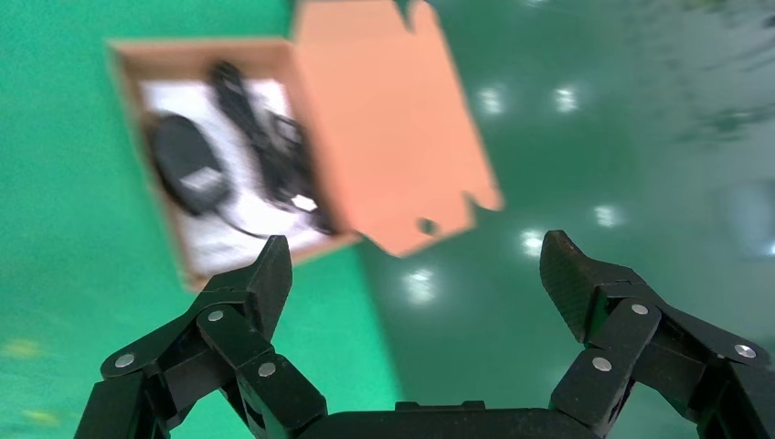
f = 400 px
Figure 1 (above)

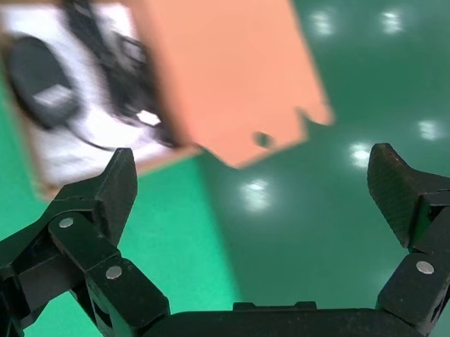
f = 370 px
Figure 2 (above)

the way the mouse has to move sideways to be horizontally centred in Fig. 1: right.
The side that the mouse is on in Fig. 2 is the left.
